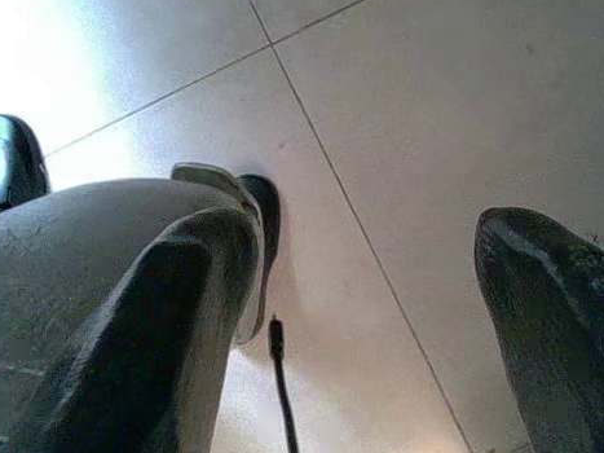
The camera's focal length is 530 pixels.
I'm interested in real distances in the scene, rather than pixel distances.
The straight-line distance between pixel (330,407) and pixel (569,243) is 628 millimeters.
The photo places pixel (211,378) at a depth of 82 millimeters.
From the look of it, pixel (569,243) is 72 millimeters from the camera.
The range from the camera to pixel (400,259) is 627 millimeters.
In this image, the depth of pixel (330,407) is roughly 661 millimeters.
Along the camera's viewing axis, pixel (411,154) is 606 millimeters out.
The range from the camera to pixel (549,110) is 590 millimeters.
Pixel (432,383) sits 651 millimeters from the camera.
